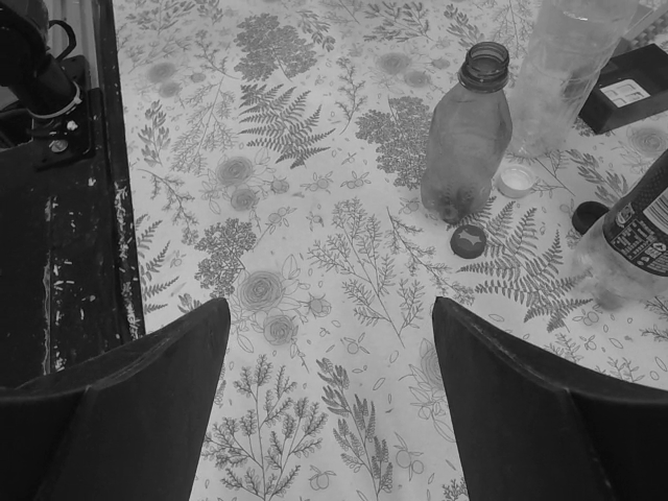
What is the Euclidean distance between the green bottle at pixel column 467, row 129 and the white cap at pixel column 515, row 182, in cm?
12.8 cm
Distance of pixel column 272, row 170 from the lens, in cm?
43.5 cm
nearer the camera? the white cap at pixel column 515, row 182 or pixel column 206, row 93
The white cap at pixel column 515, row 182
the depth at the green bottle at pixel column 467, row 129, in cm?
28.6 cm
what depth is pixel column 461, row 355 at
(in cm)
11.6 cm
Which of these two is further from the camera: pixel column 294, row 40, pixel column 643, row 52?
Pixel column 294, row 40
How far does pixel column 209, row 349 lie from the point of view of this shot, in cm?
12.7 cm
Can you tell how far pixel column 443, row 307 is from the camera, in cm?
13.7 cm
